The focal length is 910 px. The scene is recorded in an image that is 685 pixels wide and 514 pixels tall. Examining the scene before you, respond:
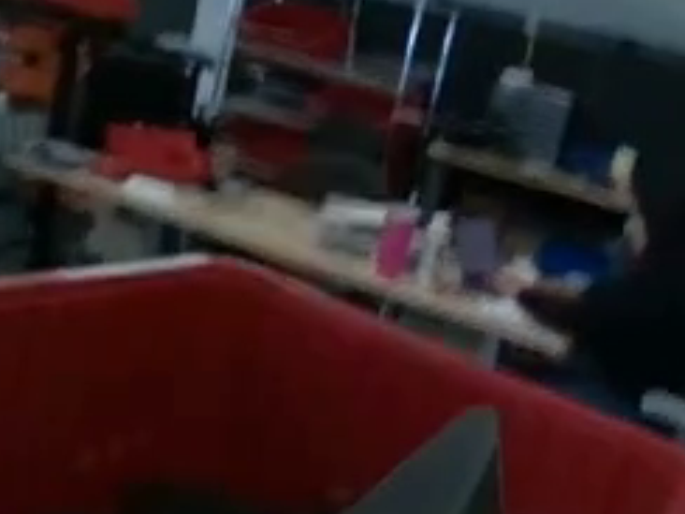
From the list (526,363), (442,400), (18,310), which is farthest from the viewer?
(526,363)

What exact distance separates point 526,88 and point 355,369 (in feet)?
15.32

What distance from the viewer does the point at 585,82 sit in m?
4.98

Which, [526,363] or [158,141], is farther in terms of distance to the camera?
[158,141]

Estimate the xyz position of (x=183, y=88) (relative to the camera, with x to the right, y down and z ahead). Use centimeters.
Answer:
(-52.0, -57.6, 334.1)

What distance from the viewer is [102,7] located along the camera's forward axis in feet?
10.52

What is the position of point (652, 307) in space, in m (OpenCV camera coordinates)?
(0.708, 0.114, 1.995)

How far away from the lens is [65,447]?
2.220ft

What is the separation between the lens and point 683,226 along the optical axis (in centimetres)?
208.5

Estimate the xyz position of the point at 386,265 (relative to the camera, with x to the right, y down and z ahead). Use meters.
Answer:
(0.121, 0.023, 2.410)

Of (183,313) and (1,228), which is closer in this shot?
(183,313)

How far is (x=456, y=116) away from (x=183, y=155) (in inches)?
108.16

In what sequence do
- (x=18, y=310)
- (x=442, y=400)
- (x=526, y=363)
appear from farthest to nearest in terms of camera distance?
(x=526, y=363)
(x=442, y=400)
(x=18, y=310)

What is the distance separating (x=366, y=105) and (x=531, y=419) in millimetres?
4982

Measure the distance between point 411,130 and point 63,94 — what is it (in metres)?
2.74

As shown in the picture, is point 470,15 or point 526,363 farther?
point 470,15

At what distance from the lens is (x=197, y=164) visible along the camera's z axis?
9.868 feet

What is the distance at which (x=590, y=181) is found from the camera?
4.91 metres

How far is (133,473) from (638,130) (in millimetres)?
4521

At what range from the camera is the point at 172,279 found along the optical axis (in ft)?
2.37

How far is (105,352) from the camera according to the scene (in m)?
0.68

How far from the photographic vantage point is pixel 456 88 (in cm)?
544.6

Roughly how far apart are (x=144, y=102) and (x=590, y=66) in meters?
2.73
